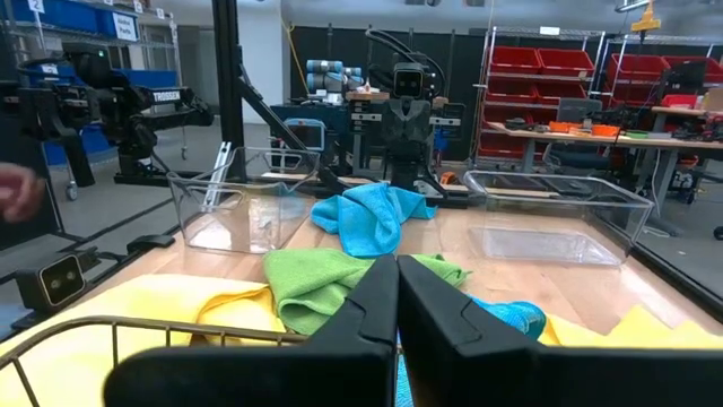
What's the straight-line gap from fingertip to the yellow cloth at (69, 362)?
=> 34.3 centimetres
What's the straight-line gap from fingertip to the blue towel at (521, 314)?
=> 24.7 centimetres
